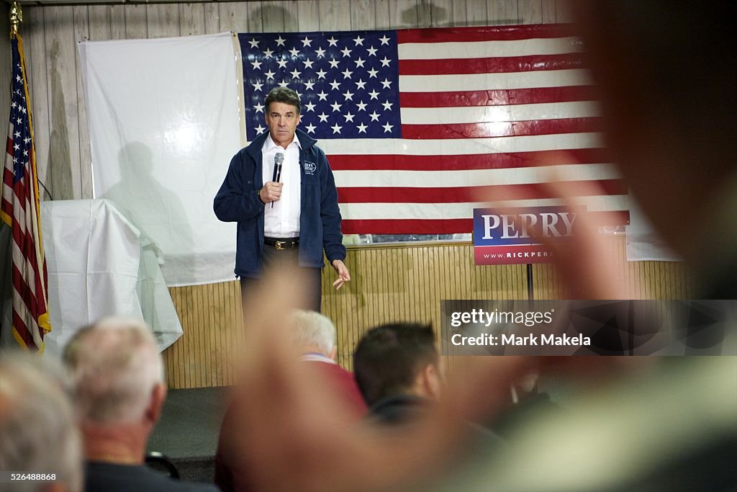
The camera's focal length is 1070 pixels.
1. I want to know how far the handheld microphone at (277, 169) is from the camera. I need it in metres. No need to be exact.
4.94 metres.
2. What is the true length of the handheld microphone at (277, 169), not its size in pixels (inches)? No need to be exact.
About 10 inches.
